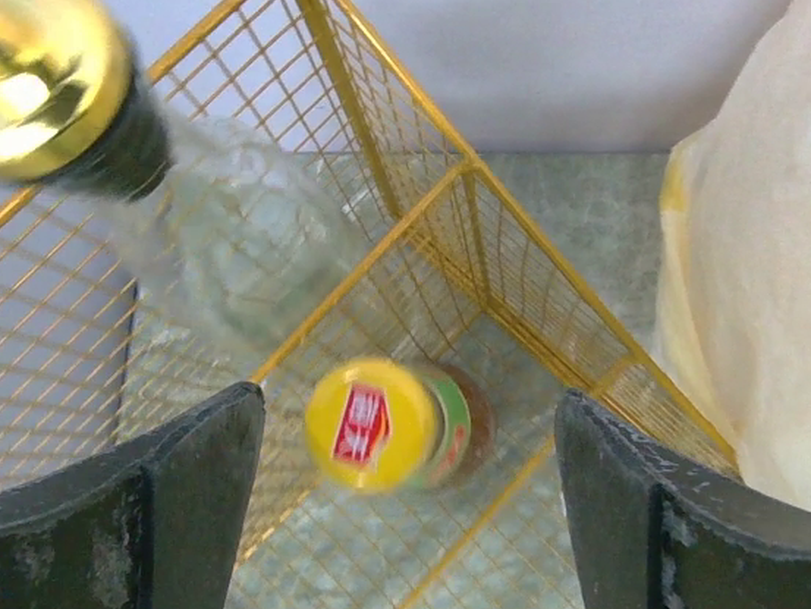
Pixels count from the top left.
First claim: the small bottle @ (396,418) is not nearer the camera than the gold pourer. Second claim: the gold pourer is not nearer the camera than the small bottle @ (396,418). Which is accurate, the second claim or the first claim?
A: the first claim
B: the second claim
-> A
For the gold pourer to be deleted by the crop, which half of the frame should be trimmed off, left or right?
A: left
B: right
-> A
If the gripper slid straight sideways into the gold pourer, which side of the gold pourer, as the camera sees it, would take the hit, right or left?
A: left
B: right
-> B
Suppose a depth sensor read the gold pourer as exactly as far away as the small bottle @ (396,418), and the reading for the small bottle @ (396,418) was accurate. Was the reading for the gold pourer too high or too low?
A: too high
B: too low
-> A
